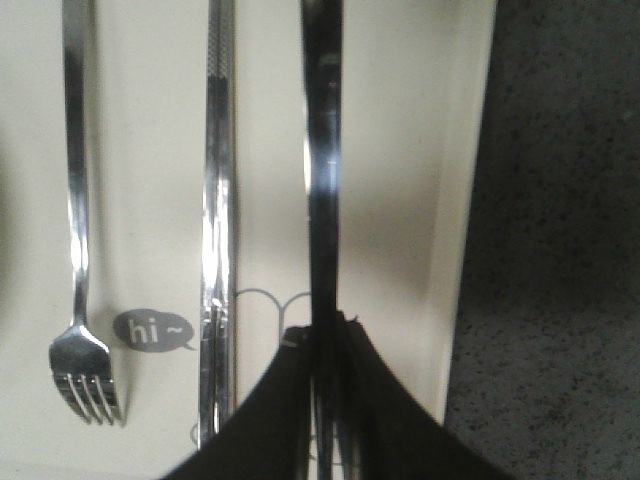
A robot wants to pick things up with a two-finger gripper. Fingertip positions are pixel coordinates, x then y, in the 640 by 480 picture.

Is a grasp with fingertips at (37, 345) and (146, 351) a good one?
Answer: Yes

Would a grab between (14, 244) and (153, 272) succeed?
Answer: No

